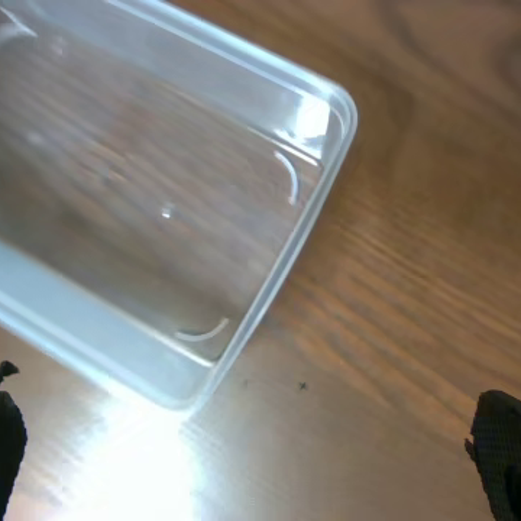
What left-right shift would put the TCP in line with the container seen at (71, 151) (cm)? Reply in plain English.

The lateral offset of the container seen at (71, 151) from the gripper fingertips is 13.1 cm to the left.

Would the hand remain short of the container seen at (71, 151) following a 60 cm forward move along its axis?

No.

